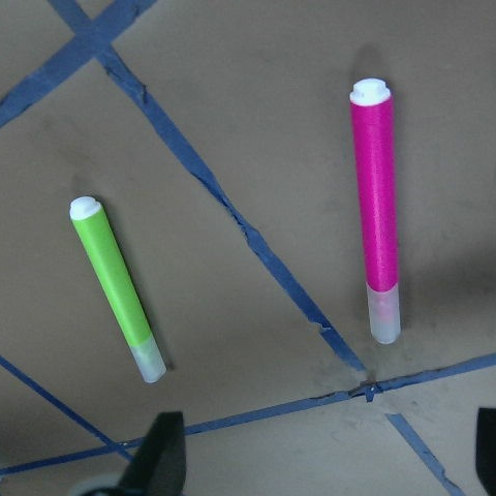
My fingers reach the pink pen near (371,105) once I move 2 centimeters right, 11 centimeters up and 3 centimeters forward.
